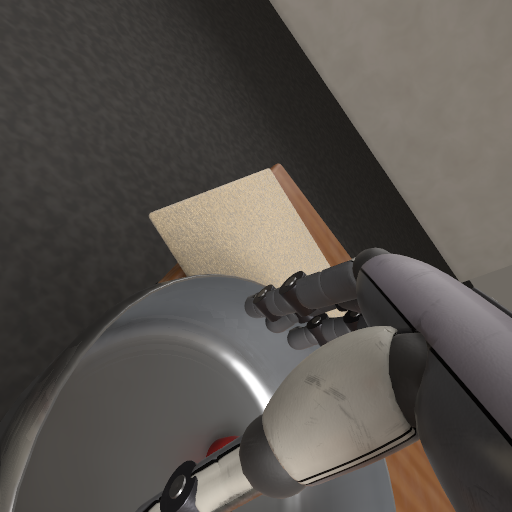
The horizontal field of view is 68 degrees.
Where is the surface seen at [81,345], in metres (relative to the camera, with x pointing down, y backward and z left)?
(0.057, -0.242, 0.111)

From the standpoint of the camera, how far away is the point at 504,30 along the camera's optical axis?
360.1 centimetres

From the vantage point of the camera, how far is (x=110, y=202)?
154.3 cm

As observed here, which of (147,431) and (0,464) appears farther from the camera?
(147,431)

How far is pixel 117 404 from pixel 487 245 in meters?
5.28

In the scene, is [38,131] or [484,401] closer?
[484,401]

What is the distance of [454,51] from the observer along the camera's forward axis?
3819 mm

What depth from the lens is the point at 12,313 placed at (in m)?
1.13

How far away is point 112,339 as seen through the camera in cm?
38.8

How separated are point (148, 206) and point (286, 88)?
2.32 meters

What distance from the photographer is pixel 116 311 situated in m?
0.27

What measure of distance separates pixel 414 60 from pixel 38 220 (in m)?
4.07

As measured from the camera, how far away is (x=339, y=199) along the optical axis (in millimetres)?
3281

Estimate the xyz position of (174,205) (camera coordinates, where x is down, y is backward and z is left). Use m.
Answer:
(-0.071, -0.533, 0.114)

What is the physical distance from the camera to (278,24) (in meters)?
4.05

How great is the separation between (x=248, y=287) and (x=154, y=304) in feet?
0.32

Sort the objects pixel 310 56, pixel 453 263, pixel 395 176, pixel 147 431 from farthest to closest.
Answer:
1. pixel 453 263
2. pixel 395 176
3. pixel 310 56
4. pixel 147 431

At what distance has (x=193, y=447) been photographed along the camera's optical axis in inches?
16.28

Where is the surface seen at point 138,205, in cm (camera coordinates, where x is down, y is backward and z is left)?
(-21.7, -164.2, 50.6)

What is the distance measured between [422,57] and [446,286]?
4.68m

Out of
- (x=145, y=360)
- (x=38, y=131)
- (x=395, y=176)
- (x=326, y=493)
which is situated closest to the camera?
(x=145, y=360)

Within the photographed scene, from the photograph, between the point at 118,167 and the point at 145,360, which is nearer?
the point at 145,360

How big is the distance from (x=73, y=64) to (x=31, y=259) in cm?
99.6
